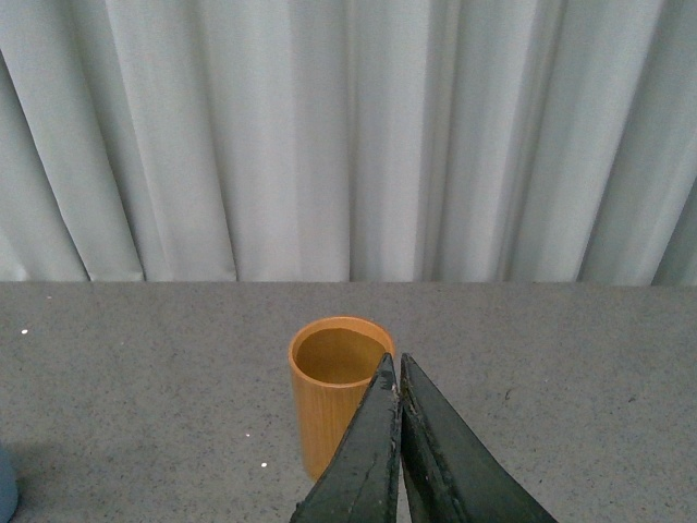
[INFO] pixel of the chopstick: No chopstick in view.
